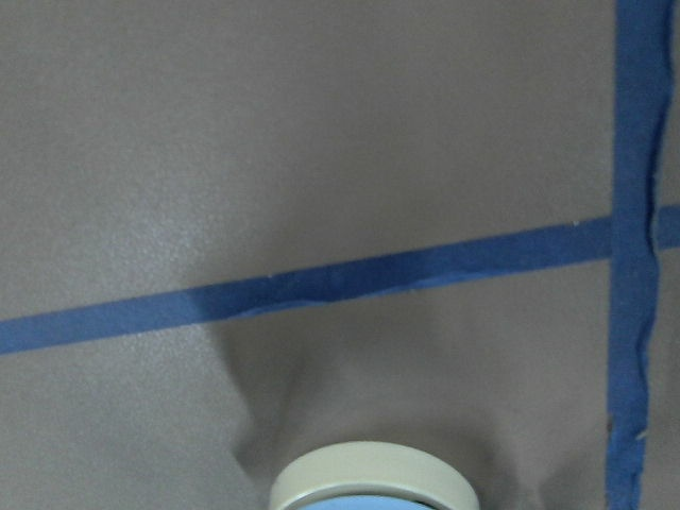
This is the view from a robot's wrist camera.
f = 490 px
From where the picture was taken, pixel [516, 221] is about 0.116 m away.
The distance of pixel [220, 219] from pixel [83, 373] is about 0.070 m.
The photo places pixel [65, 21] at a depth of 0.103 m.
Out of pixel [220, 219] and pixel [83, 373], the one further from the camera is pixel [83, 373].
